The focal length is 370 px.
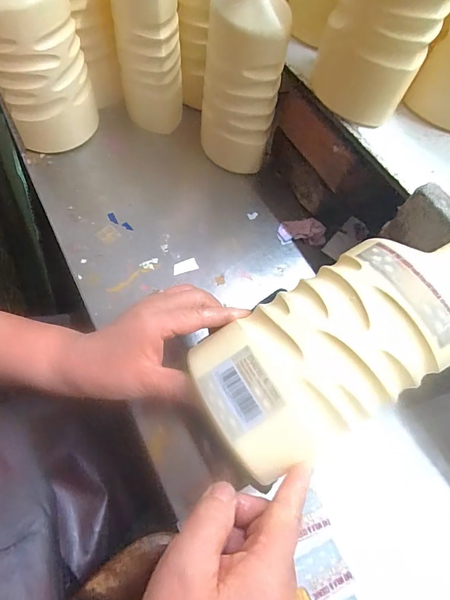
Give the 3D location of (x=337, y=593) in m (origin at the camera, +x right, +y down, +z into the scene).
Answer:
(0.085, 0.231, 0.310)

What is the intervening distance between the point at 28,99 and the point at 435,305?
464 millimetres

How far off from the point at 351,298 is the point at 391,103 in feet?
0.655

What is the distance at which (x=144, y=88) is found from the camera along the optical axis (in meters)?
0.462

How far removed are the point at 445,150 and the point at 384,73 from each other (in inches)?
3.61

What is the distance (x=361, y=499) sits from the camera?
1.120 ft

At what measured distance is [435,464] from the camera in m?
0.358

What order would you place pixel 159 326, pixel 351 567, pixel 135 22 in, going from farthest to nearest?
pixel 135 22 > pixel 351 567 > pixel 159 326

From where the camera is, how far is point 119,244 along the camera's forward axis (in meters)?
0.429

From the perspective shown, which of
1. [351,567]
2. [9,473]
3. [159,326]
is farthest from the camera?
[351,567]

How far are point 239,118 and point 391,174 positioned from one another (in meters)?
0.180

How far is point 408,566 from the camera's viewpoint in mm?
322

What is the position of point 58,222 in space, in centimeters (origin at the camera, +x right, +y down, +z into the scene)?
(-20.7, -9.6, 43.2)

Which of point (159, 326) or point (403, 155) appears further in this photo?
point (403, 155)

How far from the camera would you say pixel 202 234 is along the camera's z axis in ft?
1.471

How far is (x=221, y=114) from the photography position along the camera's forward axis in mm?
432

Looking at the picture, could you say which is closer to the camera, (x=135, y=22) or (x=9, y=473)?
(x=9, y=473)

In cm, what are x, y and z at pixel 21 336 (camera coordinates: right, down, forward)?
(-17.0, 3.0, 28.9)

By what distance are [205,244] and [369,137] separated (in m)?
0.196

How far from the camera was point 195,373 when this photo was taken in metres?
0.268

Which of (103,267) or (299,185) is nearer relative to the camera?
(103,267)

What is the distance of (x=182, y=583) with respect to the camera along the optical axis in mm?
187

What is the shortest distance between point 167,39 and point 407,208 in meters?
0.320
